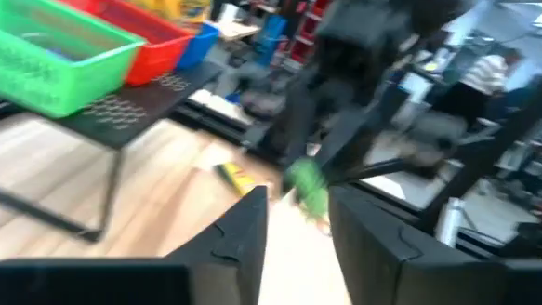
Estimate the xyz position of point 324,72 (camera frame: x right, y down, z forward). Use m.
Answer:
(0.043, -0.064, 0.242)

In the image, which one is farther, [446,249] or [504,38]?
[504,38]

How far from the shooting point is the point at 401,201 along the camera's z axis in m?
0.68

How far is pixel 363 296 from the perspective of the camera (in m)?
0.08

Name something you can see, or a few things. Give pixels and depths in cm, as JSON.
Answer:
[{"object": "coil", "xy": [308, 186], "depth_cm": 19.4}]

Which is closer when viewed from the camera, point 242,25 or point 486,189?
point 242,25

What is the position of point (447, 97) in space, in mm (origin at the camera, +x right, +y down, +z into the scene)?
(2128, -667, 3589)

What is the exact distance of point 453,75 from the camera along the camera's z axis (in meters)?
3.73

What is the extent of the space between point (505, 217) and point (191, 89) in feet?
13.43

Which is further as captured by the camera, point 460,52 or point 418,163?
point 460,52

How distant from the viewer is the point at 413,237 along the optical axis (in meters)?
0.07

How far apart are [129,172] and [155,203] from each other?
65 mm

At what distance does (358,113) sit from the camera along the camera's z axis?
0.22m

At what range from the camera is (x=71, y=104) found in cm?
24.5

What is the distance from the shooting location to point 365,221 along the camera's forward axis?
7.6 centimetres

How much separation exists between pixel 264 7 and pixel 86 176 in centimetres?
363.1

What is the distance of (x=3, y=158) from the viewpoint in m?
0.36

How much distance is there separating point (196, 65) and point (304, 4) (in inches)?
142.83
